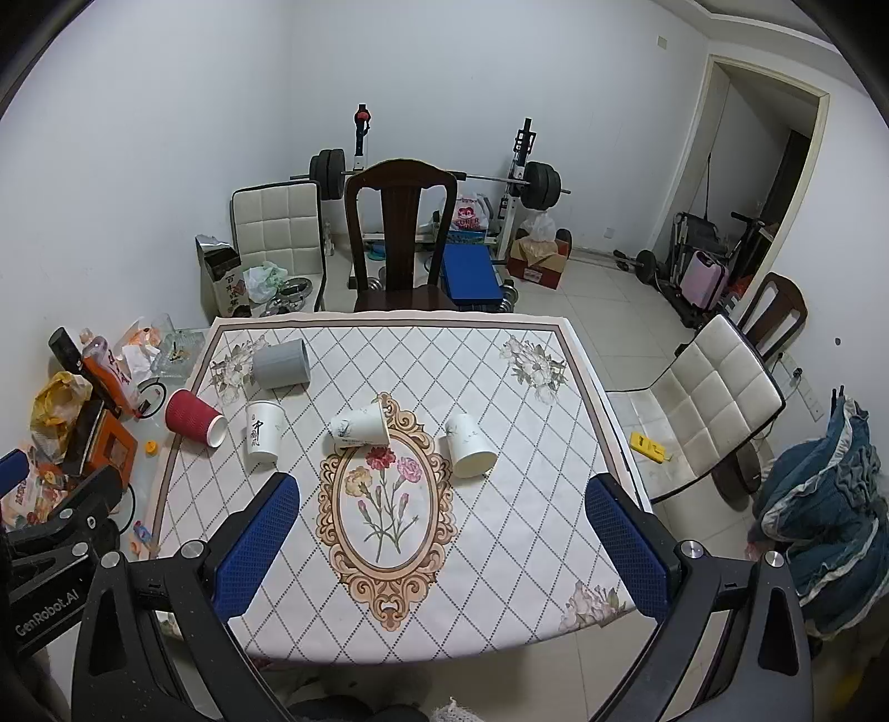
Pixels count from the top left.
If the grey cup @ (282, 364) is struck on the side facing away from the white paper cup @ (473, 457), which way does it get knocked from the camera's view, left or right?

right

Splitting the picture with one vertical line so the grey cup @ (282, 364) and the white paper cup @ (473, 457) land on different sides, which side gets the white paper cup @ (473, 457): left or right?

right

